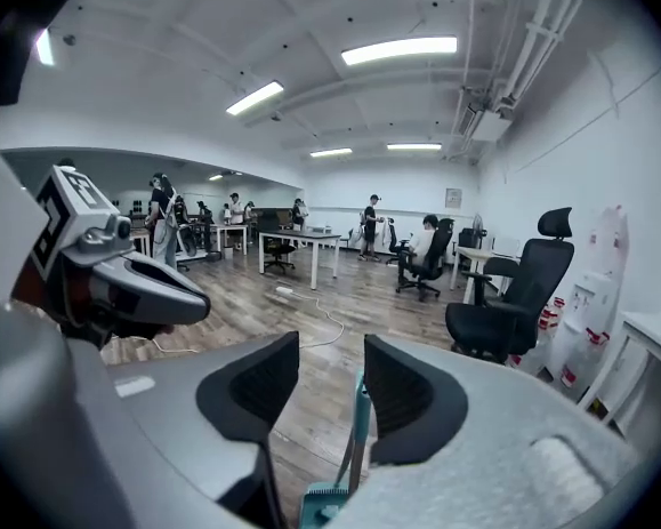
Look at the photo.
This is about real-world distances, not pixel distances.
### Tell me how far it is between the spot at pixel column 196, row 115 and the spot at pixel column 312, row 312.
Approx. 456 centimetres

### Tell me how far it is between the spot at pixel column 345, row 130 and the spot at pixel column 246, row 170.
Approx. 279 centimetres

### Tell me how far it is between the spot at pixel column 361, row 209 and the spot at pixel column 236, row 341.
Approx. 498 centimetres

### what depth is the spot at pixel column 361, row 209 at
Approx. 527 centimetres

### The spot at pixel column 312, row 312: how much farther than the spot at pixel column 236, row 341?
Approx. 58 centimetres

